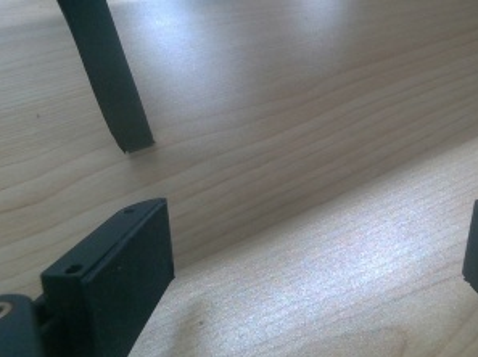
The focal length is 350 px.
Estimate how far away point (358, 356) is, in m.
0.108
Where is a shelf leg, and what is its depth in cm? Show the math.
Pixel: (110, 76)
Edges: (89, 78), (128, 63)
Span in pixels = √((128 − 89)² + (78 − 63)²) = 42 px
True span ≈ 1.4 cm
Depth = focal length × true span ÷ span in pixels = 350 × 1.4 ÷ 42 = 11.7 cm
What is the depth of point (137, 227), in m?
0.079
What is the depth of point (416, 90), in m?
0.194
